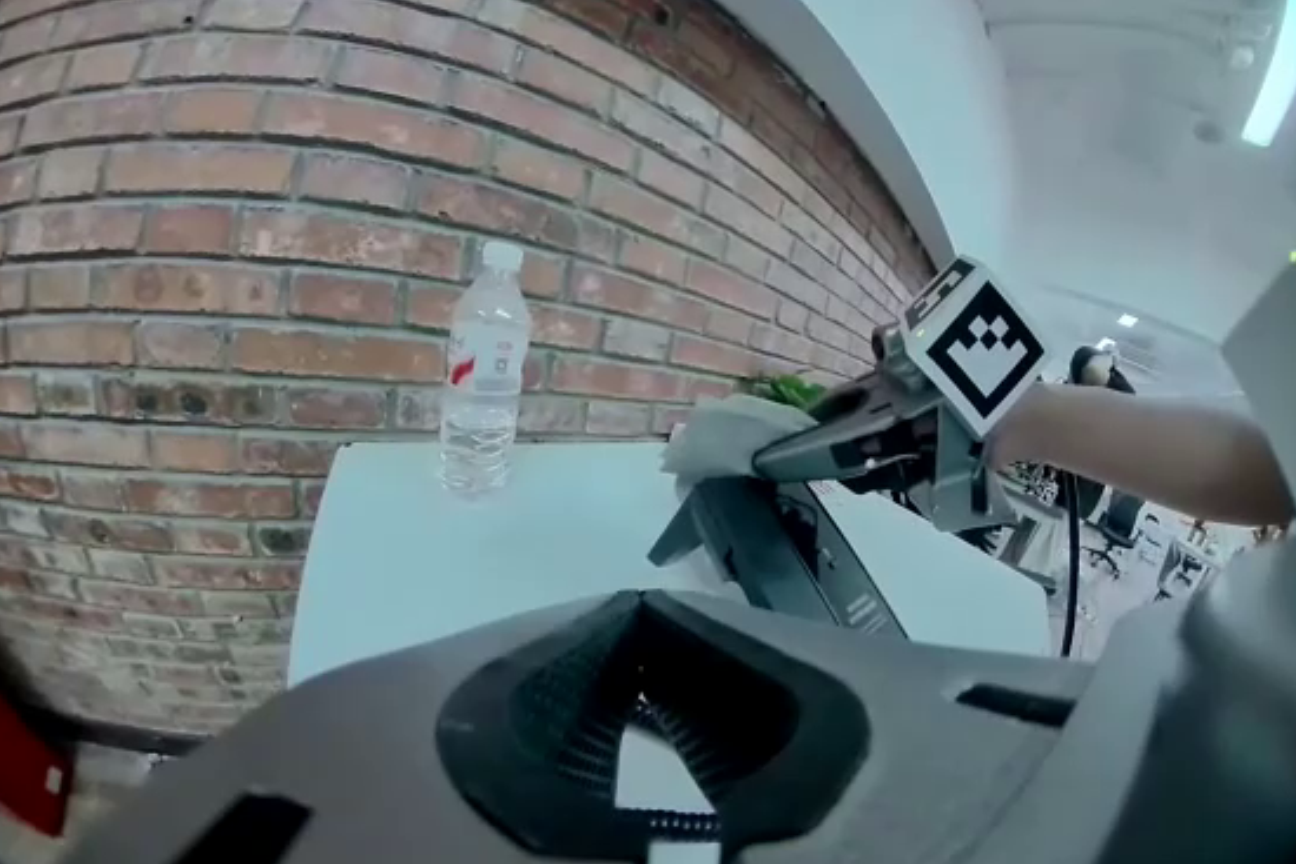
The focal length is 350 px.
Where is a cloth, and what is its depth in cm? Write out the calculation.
Pixel: (722, 443)
Edges: (662, 456), (807, 416)
Size in pixels = sqrt((807 - 662)^2 + (456 - 416)^2) = 150 px
True size ≈ 11.4 cm
Distance from the camera = focal length * true size / size in pixels = 350 * 11.4 / 150 = 26.6 cm
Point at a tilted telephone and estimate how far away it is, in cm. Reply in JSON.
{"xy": [807, 559], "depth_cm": 22.1}
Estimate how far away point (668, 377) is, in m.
0.56
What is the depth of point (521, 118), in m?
0.32
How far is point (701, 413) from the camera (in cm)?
25.4
